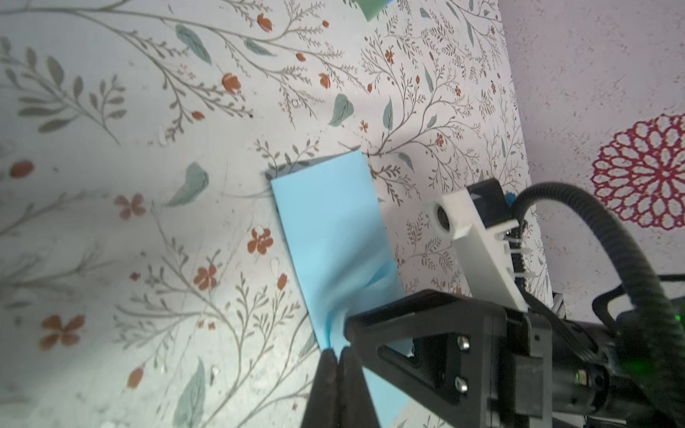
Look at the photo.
Input: Range to the surface at (86, 131)? A rough figure will do.
Output: About 12 cm
Input: What is the true 3D distance from the surface at (359, 352) to the surface at (86, 131)? A rough figure will do.
Output: About 18 cm
Input: Judge whether the surface at (185, 166) lies more than 20 cm away from the camera. Write 1 for yes and 0 for no.
Output: 0
Input: How far does the camera sit from the surface at (334, 401)? A rough figure will do.
Output: About 7 cm
